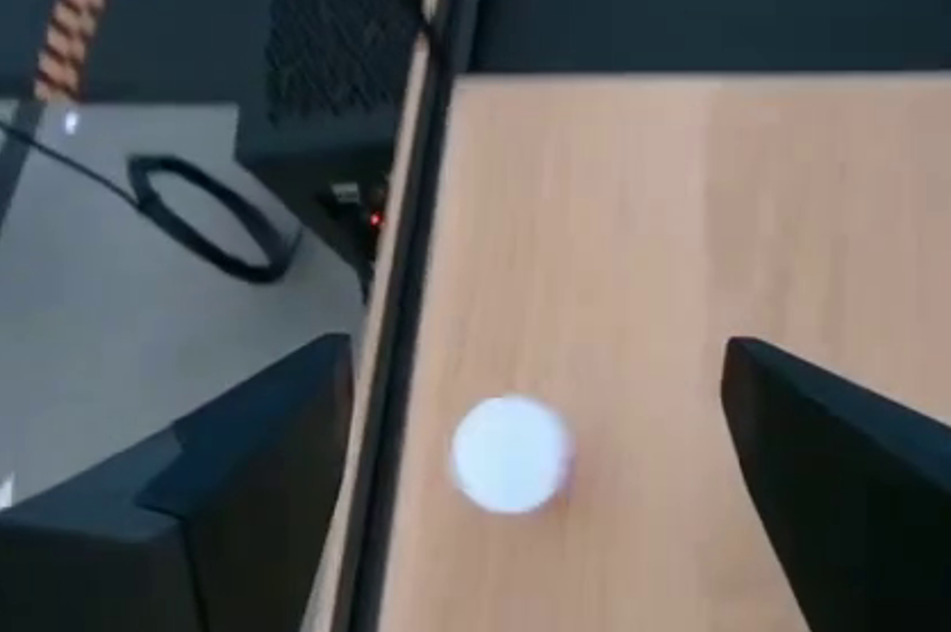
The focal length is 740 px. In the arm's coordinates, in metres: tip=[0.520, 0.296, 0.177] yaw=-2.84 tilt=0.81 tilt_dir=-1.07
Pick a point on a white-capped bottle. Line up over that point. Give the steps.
White-capped bottle: at (510, 453)
Going straight down, the gripper lands at: (594, 487)
Gap right in the picture ≈ -0.016 m
Gap up in the picture ≈ 0.001 m
Picture right, in the arm's axes = (cos(yaw), sin(yaw)) = (cos(-2.84), sin(-2.84)) = (-0.955, -0.297)
Picture up, in the arm's axes = (-sin(yaw), cos(yaw)) = (0.297, -0.955)
Move = gap right × picture right + gap up × picture up = -0.016 × (-0.955, -0.297) + 0.001 × (0.297, -0.955) = (0.016, 0.004) m
Target = tip + move = (0.520, 0.296) + (0.016, 0.004) = (0.536, 0.300) m
Length of the move = √(0.016² + 0.004²) = 0.016 m
Already lined up (within 0.02 m)? 0.016 < 0.02, so yes
